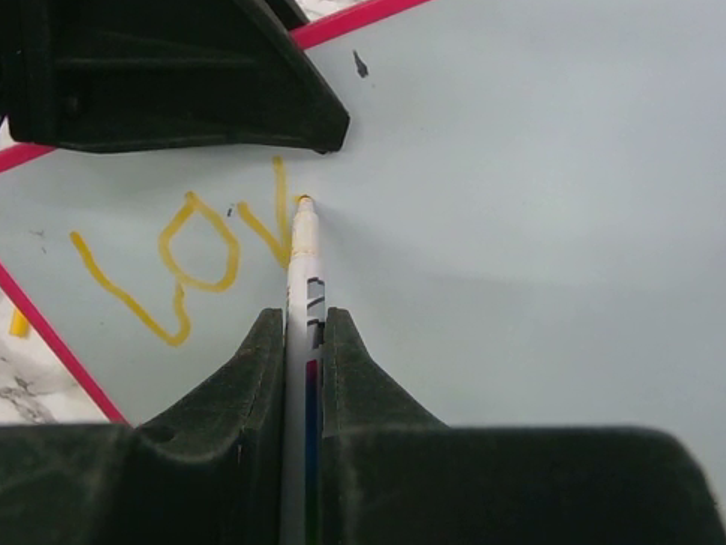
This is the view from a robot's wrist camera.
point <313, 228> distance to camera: 7 inches.
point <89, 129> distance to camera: 6 inches.
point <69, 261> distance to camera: 8 inches.
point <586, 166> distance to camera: 7 inches.
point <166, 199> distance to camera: 7 inches.
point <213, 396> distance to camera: 4 inches.
